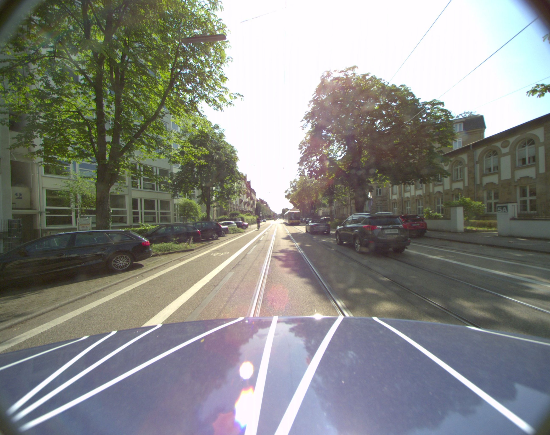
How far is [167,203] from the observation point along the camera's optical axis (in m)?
23.9

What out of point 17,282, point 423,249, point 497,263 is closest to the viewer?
point 17,282

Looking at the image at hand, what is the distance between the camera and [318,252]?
907cm

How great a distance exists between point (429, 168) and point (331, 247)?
33.1 feet

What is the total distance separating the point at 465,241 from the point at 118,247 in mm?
16400

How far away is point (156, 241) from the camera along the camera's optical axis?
11214mm

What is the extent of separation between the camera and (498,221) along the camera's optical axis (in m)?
11.2

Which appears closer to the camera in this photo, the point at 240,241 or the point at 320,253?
the point at 320,253

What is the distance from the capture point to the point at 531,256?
7.42 metres

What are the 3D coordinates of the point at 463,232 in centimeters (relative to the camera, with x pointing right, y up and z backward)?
(1338, -92, -1379)

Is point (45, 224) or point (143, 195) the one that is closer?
point (45, 224)

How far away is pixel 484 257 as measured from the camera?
7.62 m

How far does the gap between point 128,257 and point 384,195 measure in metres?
45.4

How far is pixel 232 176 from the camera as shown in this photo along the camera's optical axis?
824 inches

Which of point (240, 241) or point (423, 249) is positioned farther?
point (240, 241)

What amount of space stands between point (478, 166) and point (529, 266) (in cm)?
1760

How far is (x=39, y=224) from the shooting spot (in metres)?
13.2

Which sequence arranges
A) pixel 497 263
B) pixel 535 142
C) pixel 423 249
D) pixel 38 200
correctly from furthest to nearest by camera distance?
pixel 535 142 > pixel 38 200 > pixel 423 249 > pixel 497 263

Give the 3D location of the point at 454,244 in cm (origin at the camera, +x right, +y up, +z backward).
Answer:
(986, -138, -1068)

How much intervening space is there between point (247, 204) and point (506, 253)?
75097 millimetres

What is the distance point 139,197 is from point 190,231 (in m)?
12.1

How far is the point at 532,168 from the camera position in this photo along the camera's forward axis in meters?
14.4

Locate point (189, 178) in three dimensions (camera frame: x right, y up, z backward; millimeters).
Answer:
(-9585, 4535, -21422)
